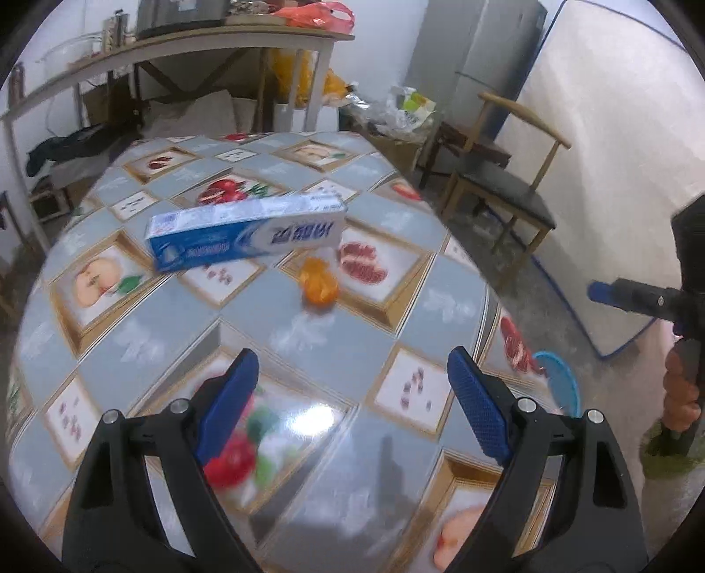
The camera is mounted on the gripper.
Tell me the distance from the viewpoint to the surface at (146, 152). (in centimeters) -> about 38.2 cm
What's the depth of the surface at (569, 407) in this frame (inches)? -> about 20.5 in
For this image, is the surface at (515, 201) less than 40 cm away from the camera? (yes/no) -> no
